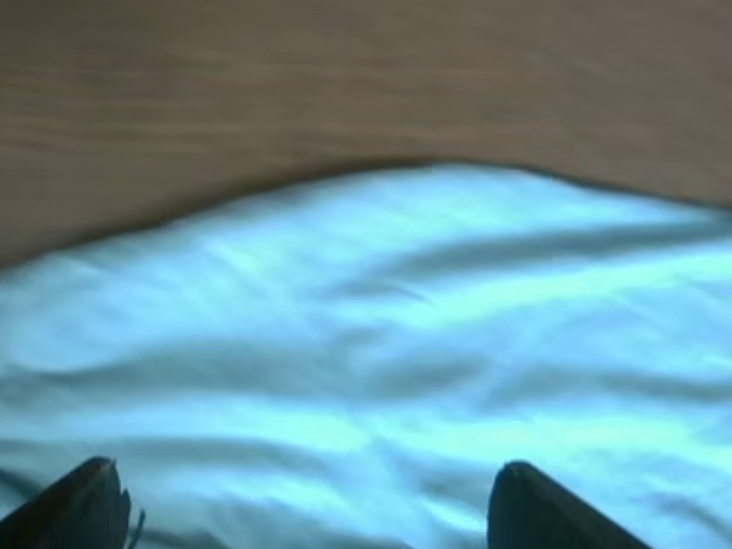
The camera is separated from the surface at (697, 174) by 23.3 cm.
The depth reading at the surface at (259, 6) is 23.5 cm.
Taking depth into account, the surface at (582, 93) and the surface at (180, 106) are 15.5 cm apart.
